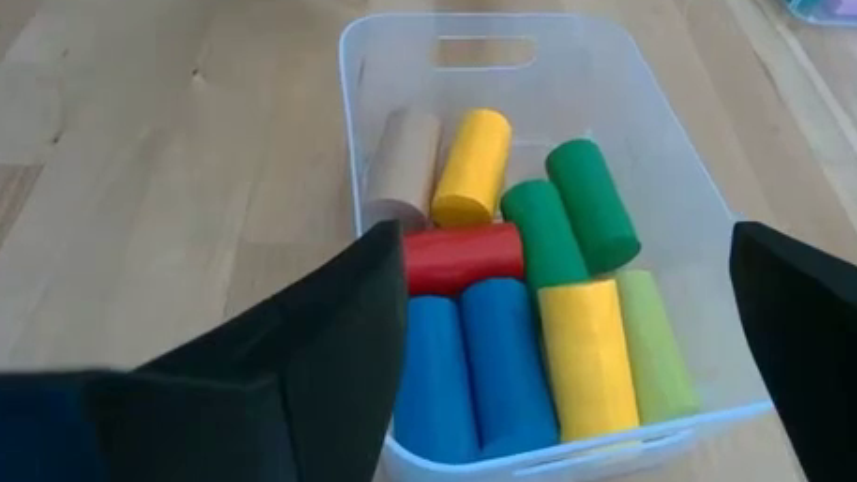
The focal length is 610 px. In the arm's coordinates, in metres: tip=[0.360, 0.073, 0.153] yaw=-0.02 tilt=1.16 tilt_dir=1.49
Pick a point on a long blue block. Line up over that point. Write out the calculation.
Long blue block: at (434, 430)
Going straight down, the gripper lands at: (505, 456)
Offset right in the image ≈ -0.020 m
Offset up in the image ≈ 0.018 m
Image right, in the arm's axes = (cos(yaw), sin(yaw)) = (cos(-0.02), sin(-0.02)) = (1.000, -0.020)
Image up, in the arm's axes = (-sin(yaw), cos(yaw)) = (0.020, 1.000)
Move = offset right × image right + offset up × image up = -0.020 × (1.000, -0.020) + 0.018 × (0.020, 1.000) = (-0.020, 0.018) m
New position = tip + move = (0.360, 0.073) + (-0.020, 0.018) = (0.340, 0.091) m
Length of the move = √((-0.020)² + 0.018²) = 0.027 m
Already lined up (within 0.02 m)? 0.027 ≥ 0.02, so no
